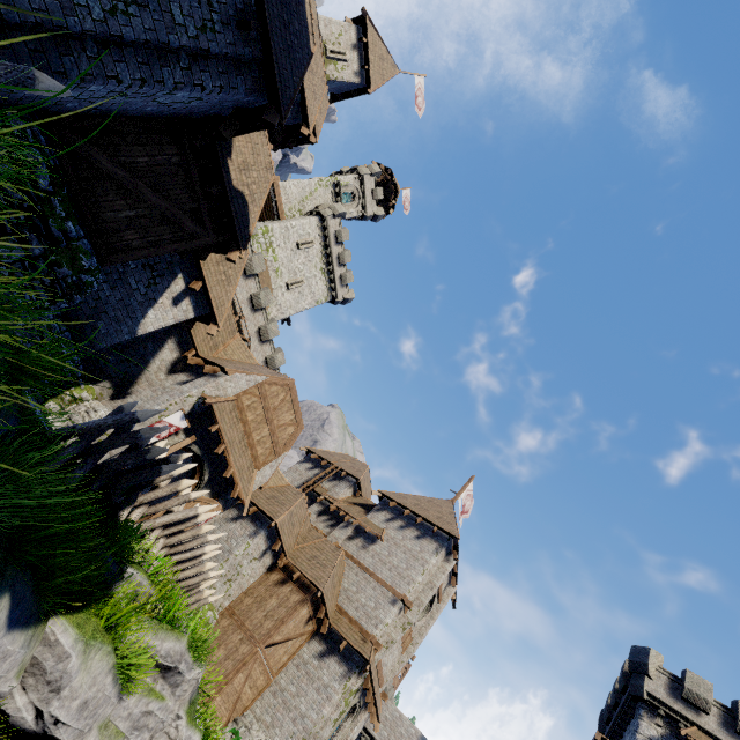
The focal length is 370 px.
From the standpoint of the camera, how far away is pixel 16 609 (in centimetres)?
440

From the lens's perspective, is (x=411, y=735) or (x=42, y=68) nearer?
(x=42, y=68)

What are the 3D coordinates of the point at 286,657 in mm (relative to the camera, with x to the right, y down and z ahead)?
(-4351, 14912, 19203)

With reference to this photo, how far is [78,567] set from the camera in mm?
5305

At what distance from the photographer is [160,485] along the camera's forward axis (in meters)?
9.38

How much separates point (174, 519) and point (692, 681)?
109ft

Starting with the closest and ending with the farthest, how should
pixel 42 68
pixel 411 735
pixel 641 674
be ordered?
pixel 42 68 → pixel 641 674 → pixel 411 735

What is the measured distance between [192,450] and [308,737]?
14278 millimetres

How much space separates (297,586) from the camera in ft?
65.3

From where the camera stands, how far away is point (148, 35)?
6168 millimetres

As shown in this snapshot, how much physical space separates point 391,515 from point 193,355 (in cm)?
1802

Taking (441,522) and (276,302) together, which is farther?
(276,302)

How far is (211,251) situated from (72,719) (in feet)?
36.9

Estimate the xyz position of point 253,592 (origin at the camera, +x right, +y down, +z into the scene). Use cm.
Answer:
(-621, 1190, 1978)

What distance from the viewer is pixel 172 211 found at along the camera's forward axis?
32.3 ft

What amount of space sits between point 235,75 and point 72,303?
6007 millimetres

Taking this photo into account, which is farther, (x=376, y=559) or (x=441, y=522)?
(x=441, y=522)

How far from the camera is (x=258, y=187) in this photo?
12.3 meters

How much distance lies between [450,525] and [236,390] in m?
18.4

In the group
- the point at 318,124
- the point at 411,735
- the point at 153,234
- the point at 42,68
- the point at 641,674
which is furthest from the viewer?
the point at 411,735

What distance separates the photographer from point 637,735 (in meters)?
22.3

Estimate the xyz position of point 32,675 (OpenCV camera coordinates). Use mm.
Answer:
(-4825, 4378, 5297)

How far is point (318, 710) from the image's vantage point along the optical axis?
1766cm
